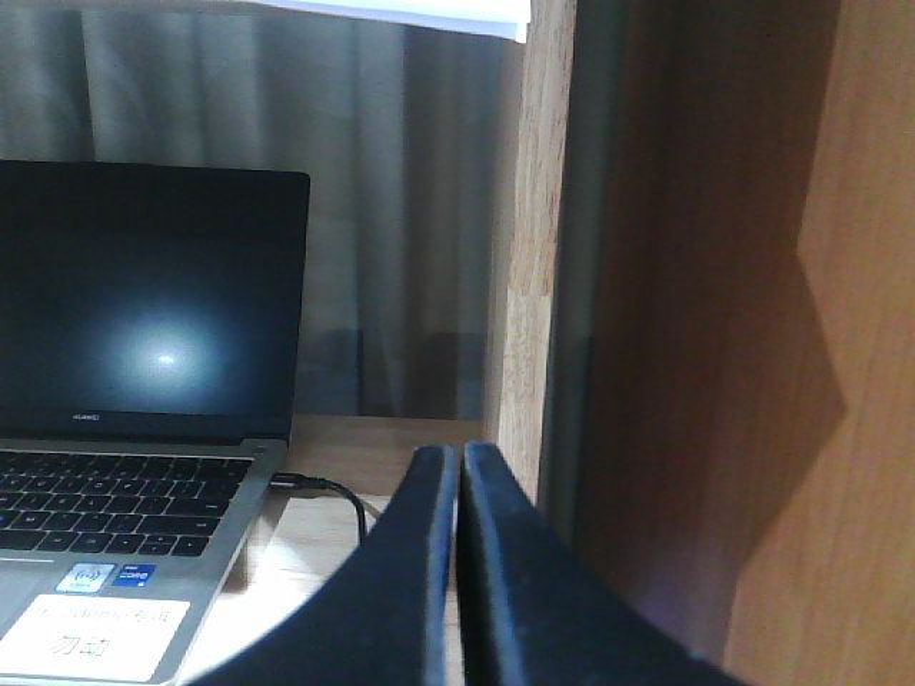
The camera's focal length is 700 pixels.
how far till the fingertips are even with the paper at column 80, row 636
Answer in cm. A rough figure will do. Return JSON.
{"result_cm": 16}
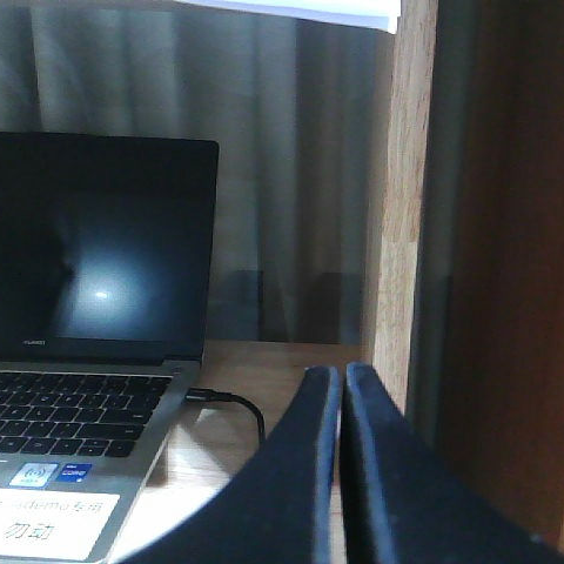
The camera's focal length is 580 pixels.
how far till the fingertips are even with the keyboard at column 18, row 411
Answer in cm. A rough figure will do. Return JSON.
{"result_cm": 28}
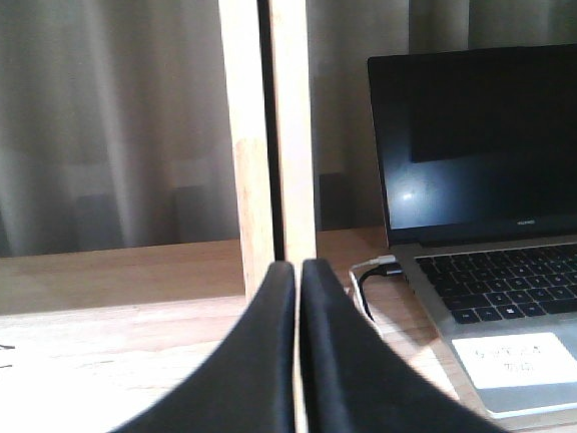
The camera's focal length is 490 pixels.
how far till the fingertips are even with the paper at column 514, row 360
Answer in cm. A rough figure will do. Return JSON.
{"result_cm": 18}
